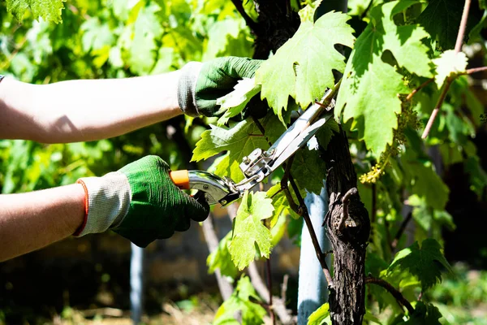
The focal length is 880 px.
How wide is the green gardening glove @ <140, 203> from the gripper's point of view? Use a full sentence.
From the image, the width of the green gardening glove @ <140, 203> is estimated at 107 millimeters.
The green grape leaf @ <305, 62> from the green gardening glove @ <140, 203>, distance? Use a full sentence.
Between the green grape leaf @ <305, 62> and the green gardening glove @ <140, 203>, the distance is 270 millimeters.
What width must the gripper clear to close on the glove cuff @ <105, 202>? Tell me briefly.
Width-wise, the glove cuff @ <105, 202> comes in at 83 millimeters.
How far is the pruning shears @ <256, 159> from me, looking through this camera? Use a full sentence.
The estimated depth of the pruning shears @ <256, 159> from the camera is 1062 millimeters.
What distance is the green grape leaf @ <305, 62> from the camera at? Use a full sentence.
The camera depth at the green grape leaf @ <305, 62> is 957 millimeters.
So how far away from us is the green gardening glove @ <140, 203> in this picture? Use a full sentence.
The camera is separated from the green gardening glove @ <140, 203> by 1060 millimeters.
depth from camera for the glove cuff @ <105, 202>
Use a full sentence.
From the look of it, the glove cuff @ <105, 202> is 1049 millimeters from the camera.
